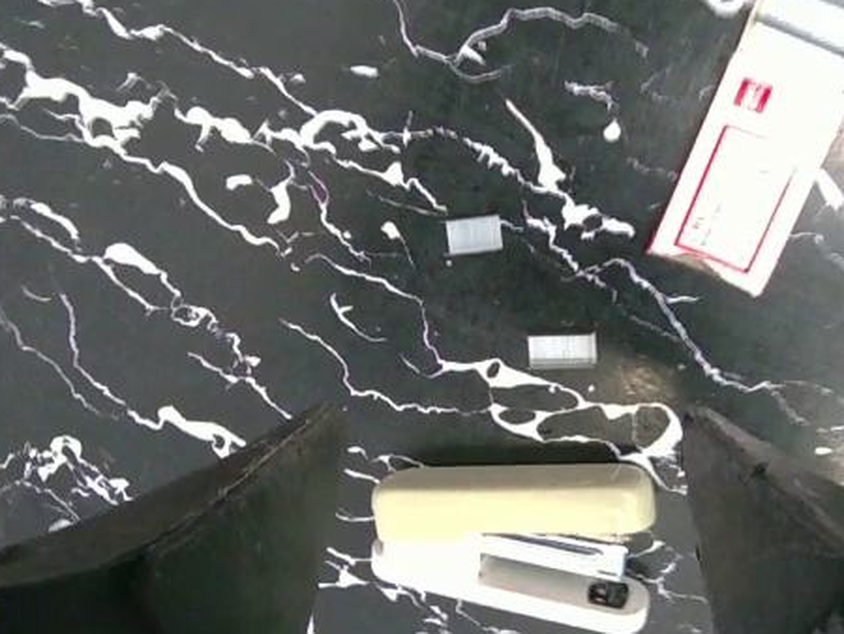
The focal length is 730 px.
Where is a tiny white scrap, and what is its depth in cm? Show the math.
Pixel: (471, 235)
Edges: (447, 239), (501, 232)
Apparent size = sqrt((501 - 447)**2 + (239 - 232)**2) = 54 px
Physical size ~ 2.1 cm
Depth = focal length * physical size / apparent size = 730 * 2.1 / 54 = 28.4 cm
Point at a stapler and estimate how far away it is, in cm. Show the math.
Pixel: (509, 537)
Edges: (372, 549), (627, 549)
Apparent size = 627 - 372 = 255 px
Physical size ~ 9.5 cm
Depth = focal length * physical size / apparent size = 730 * 9.5 / 255 = 27.2 cm
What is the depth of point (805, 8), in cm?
22.7
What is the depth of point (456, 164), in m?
0.268
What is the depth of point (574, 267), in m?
0.264
